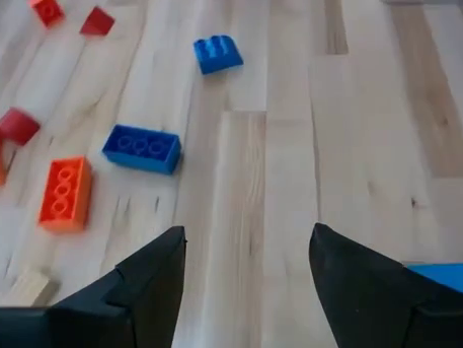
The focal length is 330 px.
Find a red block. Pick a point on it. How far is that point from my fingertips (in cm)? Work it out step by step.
Where the fingertips would meet: at (246, 243), depth ≈ 11.0 cm
Red block: at (98, 23), depth ≈ 41.4 cm
Forward = object depth - fingertip depth = 41.4 - 11.0 = 30.4 cm
Right of the fingertips ≈ -15.9 cm
Down from the fingertips ≈ -22.4 cm
Distance = √(forward² + right² + down²) = √(30.4² + (-15.9)² + (-22.4)²) = 41.0 cm
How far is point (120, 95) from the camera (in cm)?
36.0
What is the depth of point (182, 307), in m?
0.245
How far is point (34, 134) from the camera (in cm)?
34.5
